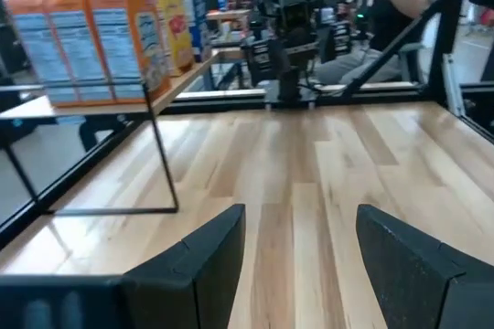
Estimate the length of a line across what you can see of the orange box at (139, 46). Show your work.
Physical size: about 7.0 cm
Endpoints: (104, 53), (160, 42)
Apparent size = sqrt((160 - 104)^2 + (53 - 42)^2) = 57 px
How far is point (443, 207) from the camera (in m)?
0.387
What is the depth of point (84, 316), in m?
0.037
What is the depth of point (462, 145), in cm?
53.0
